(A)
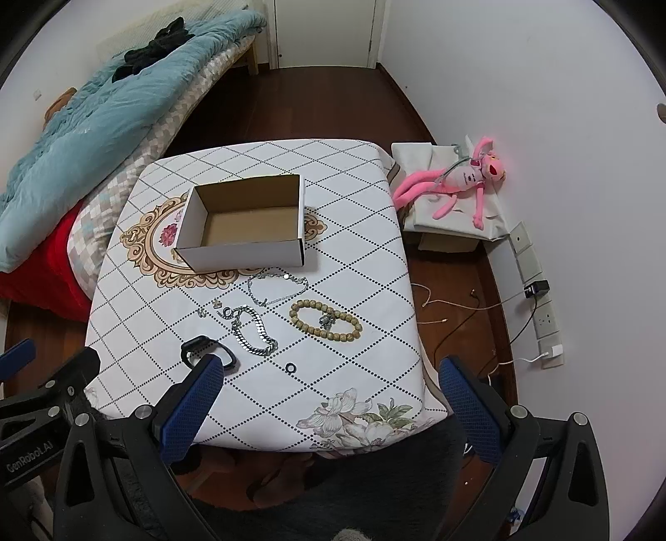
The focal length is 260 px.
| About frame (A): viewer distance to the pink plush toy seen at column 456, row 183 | 75 cm |
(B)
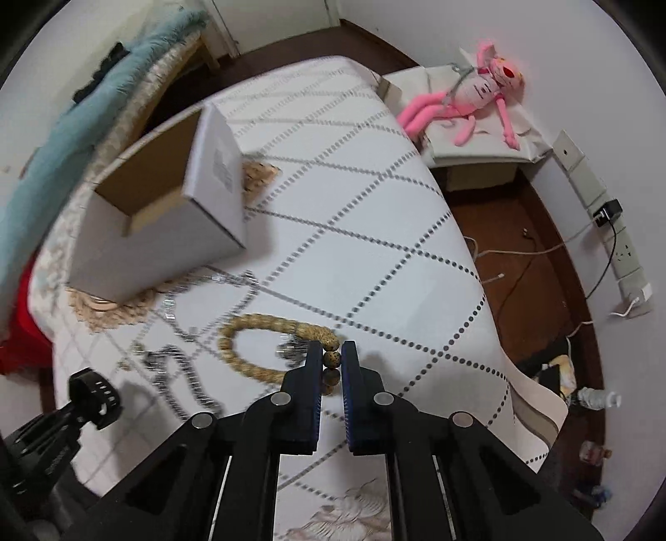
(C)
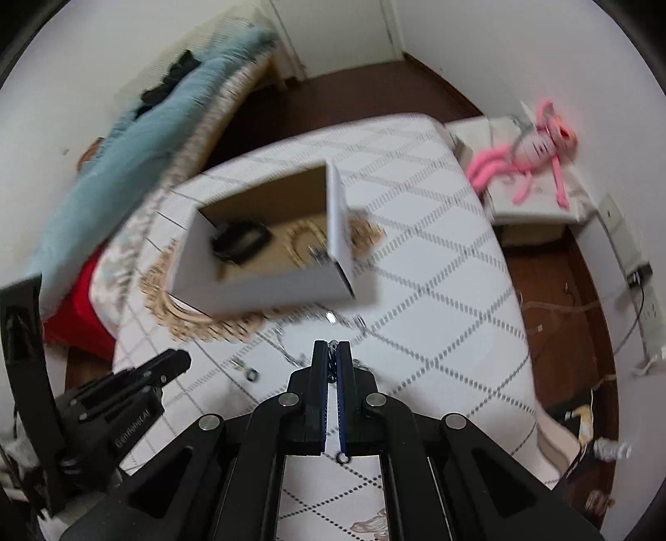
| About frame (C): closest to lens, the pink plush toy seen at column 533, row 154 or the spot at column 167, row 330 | The spot at column 167, row 330 |
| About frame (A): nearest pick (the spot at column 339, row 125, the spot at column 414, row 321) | The spot at column 414, row 321 |
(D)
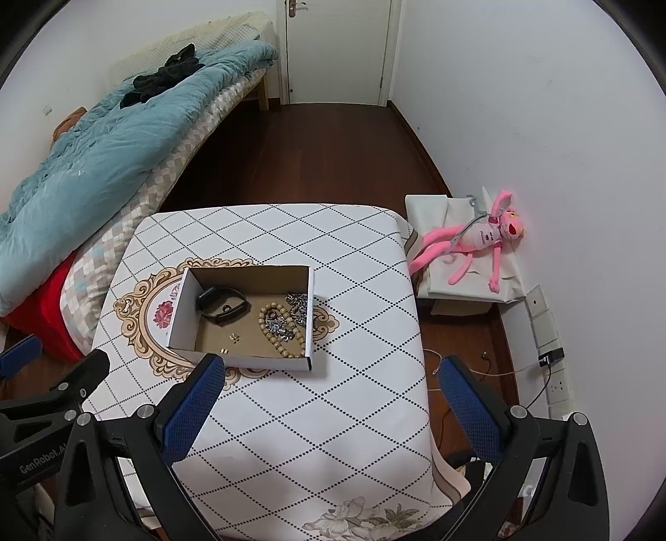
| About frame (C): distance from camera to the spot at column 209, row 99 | 69 cm |
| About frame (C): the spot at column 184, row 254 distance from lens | 25 cm |
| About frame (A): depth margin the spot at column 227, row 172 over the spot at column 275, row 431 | 17 cm |
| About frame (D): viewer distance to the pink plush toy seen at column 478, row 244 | 71 cm |
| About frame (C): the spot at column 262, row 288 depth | 22 cm |
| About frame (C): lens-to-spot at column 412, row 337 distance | 21 cm |
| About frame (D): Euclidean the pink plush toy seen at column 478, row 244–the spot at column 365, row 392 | 64 cm |
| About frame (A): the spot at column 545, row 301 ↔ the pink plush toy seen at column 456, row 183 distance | 48 cm |
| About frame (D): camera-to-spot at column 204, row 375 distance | 9 cm |
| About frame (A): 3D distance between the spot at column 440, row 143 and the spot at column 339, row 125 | 56 cm |
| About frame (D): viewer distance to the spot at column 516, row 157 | 59 cm |
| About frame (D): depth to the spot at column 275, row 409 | 30 cm |
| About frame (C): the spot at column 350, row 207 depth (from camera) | 29 cm |
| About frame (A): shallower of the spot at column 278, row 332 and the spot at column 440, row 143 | The spot at column 278, row 332 |
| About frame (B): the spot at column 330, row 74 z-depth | 25 cm |
